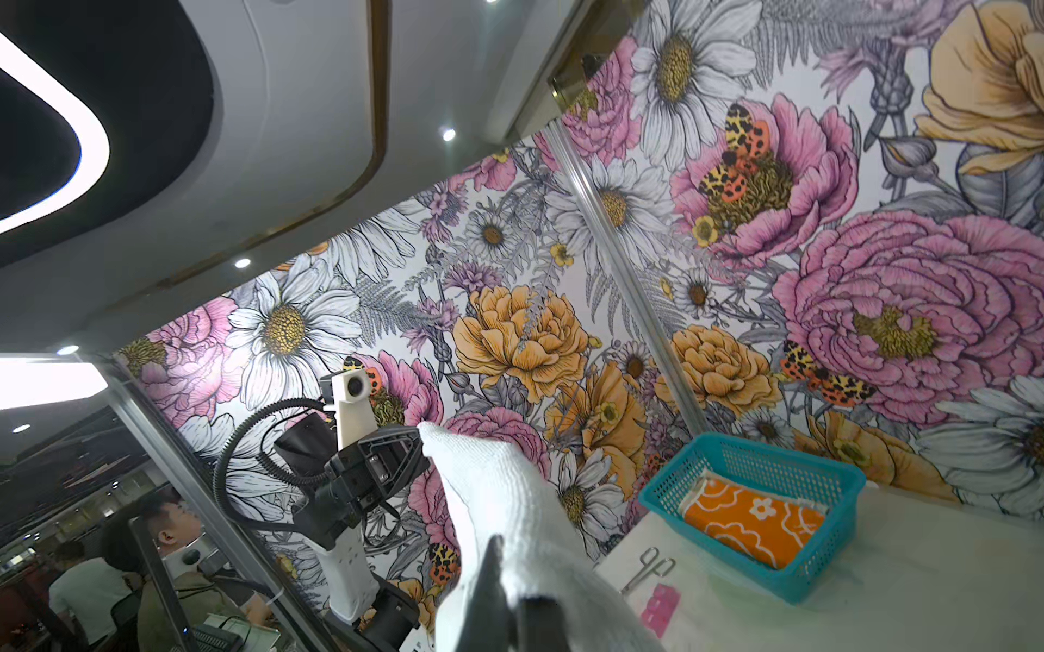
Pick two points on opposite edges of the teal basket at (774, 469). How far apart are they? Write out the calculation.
Actual size ~ 26.1 cm
Edge pixels: (718, 558), (788, 450)
Apparent size = sqrt((788 - 718)**2 + (558 - 450)**2) = 129 px
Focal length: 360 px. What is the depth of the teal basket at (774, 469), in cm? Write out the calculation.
Distance = focal length * actual size / apparent size = 360 * 26.1 / 129 = 72.8 cm
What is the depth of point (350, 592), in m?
0.512
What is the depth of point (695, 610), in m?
0.686
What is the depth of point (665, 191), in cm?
79.2
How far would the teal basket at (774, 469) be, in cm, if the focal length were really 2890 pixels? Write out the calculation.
Distance = focal length * actual size / apparent size = 2890 * 26.1 / 129 = 584.7 cm
